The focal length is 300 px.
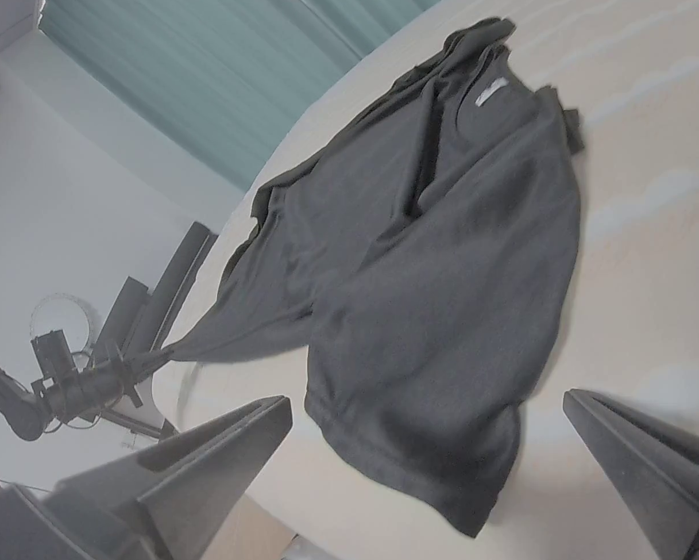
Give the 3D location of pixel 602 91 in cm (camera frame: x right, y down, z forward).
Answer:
(14.5, -11.2, 11.3)

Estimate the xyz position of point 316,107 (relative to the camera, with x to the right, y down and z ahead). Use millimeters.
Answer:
(-162, -707, 1140)

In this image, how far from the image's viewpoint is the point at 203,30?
4.638ft

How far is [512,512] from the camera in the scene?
0.077 metres

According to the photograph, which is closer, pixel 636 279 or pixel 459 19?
pixel 636 279

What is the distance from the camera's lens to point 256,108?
1.869 metres

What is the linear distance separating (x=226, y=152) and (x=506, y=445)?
8.850ft

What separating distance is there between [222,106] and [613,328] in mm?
2438

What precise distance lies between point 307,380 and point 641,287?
184mm

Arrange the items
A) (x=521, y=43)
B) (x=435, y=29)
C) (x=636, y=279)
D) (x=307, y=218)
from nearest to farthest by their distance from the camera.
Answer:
(x=636, y=279) → (x=521, y=43) → (x=307, y=218) → (x=435, y=29)

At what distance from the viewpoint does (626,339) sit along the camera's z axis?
71 mm

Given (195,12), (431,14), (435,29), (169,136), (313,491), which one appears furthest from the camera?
(169,136)

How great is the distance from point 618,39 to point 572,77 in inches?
2.14

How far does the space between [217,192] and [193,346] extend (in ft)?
7.908

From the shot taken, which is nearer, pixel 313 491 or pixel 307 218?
pixel 313 491

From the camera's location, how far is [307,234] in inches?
13.43

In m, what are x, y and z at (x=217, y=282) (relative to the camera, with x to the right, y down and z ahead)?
(-0.288, 0.008, 0.642)

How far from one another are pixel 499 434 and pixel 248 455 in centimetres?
8.0

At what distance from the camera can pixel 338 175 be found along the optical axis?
37.0 centimetres

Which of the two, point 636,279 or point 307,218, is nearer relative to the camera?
point 636,279

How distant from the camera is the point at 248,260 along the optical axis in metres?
0.473

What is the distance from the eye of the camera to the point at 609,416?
5.7 cm

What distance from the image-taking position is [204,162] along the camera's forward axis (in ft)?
8.089
